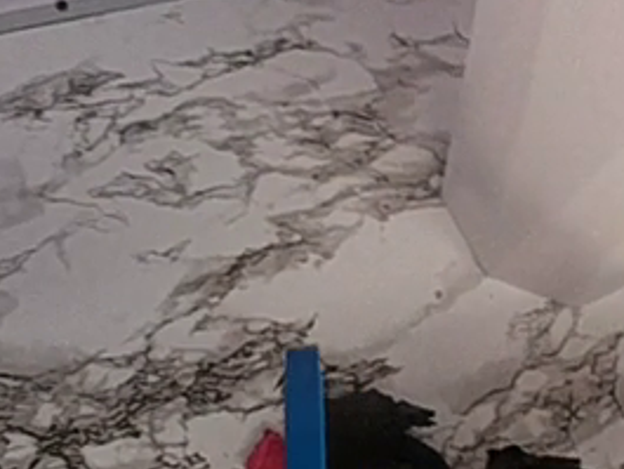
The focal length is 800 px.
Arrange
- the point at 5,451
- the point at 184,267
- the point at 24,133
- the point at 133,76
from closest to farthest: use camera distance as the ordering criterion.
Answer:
the point at 5,451 < the point at 184,267 < the point at 24,133 < the point at 133,76

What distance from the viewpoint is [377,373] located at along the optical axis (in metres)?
0.45

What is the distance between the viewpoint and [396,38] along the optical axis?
0.59m

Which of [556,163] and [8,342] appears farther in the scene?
[8,342]

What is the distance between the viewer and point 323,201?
0.51 metres

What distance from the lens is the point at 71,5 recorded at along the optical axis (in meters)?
0.59

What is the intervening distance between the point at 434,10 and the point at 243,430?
1.191ft

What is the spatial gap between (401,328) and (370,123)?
0.500 ft

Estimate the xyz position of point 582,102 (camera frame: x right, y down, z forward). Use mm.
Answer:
(118, -56, 328)

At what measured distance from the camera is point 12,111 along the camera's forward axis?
0.52 metres

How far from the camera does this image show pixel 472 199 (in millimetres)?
468

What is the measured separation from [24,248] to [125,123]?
4.41 inches

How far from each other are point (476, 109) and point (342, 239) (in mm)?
125

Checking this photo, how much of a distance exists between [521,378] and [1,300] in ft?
1.03

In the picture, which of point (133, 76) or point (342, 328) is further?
point (133, 76)

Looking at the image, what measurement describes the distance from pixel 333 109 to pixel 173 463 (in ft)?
0.87

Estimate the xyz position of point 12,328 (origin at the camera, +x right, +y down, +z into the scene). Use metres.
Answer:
(-0.175, 0.056, 0.443)

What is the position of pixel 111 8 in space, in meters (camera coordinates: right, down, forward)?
(-0.154, -0.173, 0.580)

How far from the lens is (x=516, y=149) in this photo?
1.270 ft

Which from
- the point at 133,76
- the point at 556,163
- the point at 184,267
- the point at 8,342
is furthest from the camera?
the point at 133,76

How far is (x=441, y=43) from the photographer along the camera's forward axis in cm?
59.2

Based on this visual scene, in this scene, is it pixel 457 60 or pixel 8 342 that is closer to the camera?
pixel 8 342

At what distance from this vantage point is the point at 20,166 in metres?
0.50
